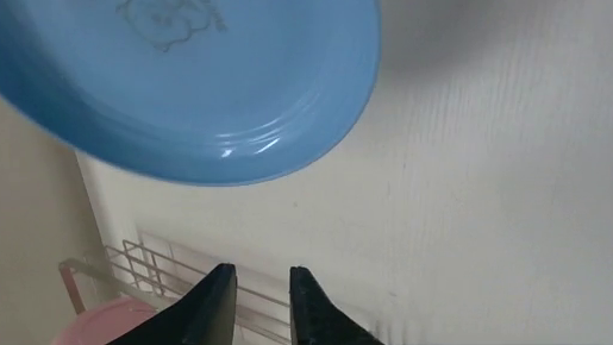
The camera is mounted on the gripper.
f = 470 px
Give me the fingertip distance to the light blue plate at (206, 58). 0.141 metres
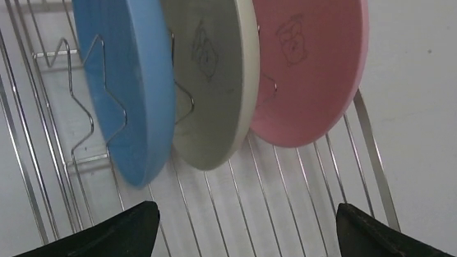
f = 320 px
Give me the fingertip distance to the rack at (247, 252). 0.250 metres
